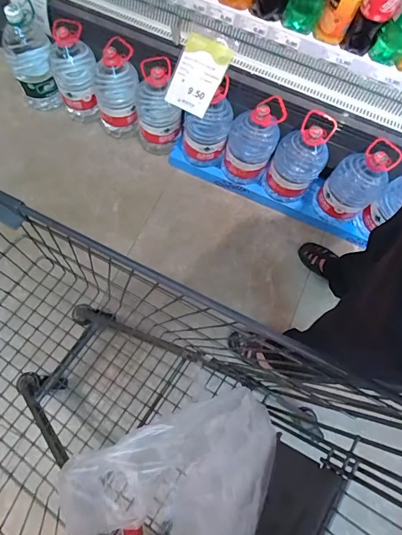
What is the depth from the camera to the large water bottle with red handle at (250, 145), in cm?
122.5
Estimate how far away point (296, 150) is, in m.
1.13
